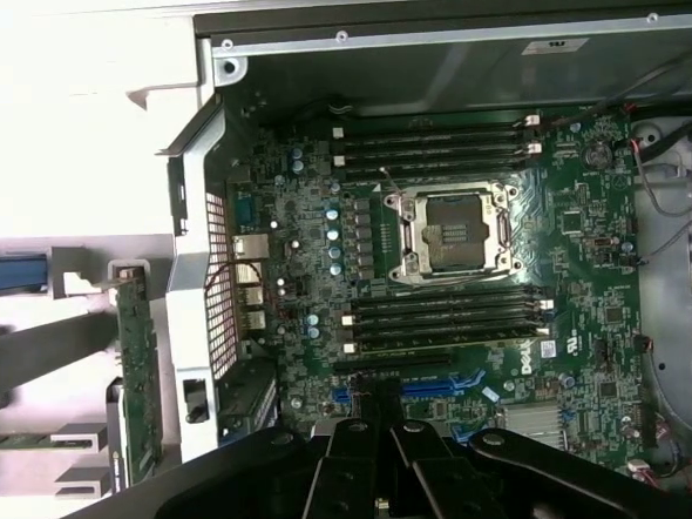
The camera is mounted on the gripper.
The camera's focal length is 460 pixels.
[request] Tell me how much more distant the spot at <104, 466> is than the spot at <511, 46>.
[reply] ~13.7 cm.
[request] hey which is further back, the spot at <284, 118> or the spot at <323, 53>
[reply] The spot at <284, 118>.
[request] Estimate how far from the lens the spot at <690, 314> is.
[reply] ~36.1 cm.
[request] Distance from camera to the spot at <666, 366>: does it exceed 20 cm? Reply YES or NO.
[reply] YES.
